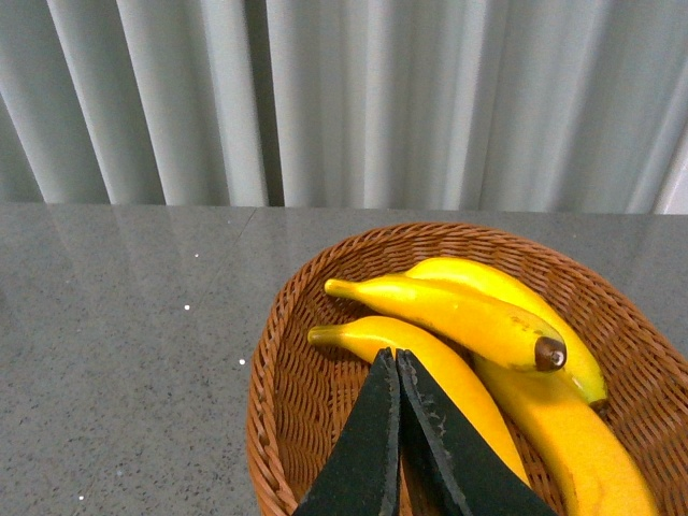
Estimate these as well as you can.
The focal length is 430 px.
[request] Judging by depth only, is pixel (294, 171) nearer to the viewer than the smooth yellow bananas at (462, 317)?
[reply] No.
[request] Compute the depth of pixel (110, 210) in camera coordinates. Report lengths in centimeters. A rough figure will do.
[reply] 62 cm.
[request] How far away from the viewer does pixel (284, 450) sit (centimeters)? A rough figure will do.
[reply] 22 cm.
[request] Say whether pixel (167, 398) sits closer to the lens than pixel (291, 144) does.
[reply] Yes.
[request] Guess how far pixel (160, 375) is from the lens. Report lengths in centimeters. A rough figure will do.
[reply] 34 cm.
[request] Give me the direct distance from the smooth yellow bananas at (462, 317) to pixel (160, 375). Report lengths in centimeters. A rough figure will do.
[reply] 24 cm.
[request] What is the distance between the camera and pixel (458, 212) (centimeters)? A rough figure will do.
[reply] 61 cm.
